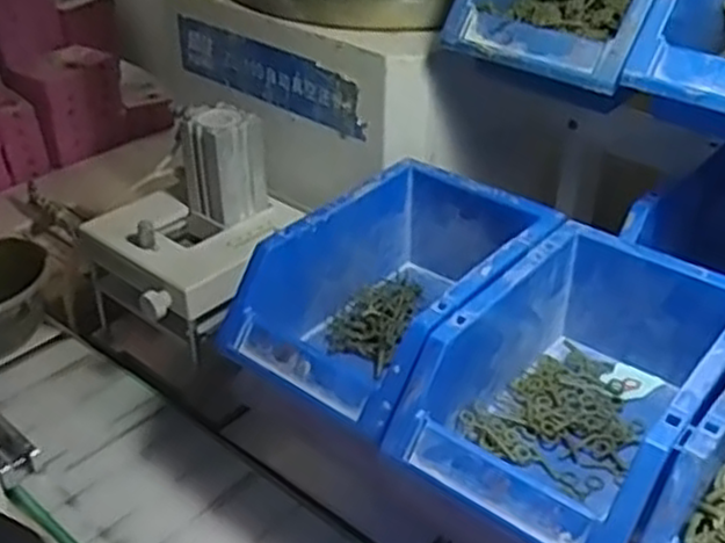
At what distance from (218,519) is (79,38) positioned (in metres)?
0.71

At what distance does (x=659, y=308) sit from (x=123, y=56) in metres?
0.92

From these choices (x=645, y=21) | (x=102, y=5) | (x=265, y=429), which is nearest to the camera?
(x=645, y=21)

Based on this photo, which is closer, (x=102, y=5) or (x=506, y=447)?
(x=506, y=447)

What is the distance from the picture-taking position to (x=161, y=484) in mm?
555

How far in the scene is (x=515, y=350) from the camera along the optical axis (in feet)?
1.54

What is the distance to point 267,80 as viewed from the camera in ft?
2.07

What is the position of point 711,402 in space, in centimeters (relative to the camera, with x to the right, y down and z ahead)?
(15.4, 5.8, 36.4)

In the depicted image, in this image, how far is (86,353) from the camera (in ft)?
2.20

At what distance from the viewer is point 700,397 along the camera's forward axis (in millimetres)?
366

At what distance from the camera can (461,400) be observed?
0.44 meters

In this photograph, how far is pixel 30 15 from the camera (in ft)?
2.98

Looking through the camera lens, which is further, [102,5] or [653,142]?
[102,5]

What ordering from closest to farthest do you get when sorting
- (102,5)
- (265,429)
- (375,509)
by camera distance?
(375,509), (265,429), (102,5)

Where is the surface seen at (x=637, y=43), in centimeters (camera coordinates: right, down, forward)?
(14.8, -12.3, 44.8)

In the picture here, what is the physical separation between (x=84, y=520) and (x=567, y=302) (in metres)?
0.33

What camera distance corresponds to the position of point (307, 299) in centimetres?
51.0

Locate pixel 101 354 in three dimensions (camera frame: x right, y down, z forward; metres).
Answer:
(-0.208, 0.066, 0.672)

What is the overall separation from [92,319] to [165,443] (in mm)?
158

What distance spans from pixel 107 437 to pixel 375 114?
11.55 inches

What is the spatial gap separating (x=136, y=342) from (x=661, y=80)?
0.45 m

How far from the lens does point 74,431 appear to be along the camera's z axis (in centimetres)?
59.9
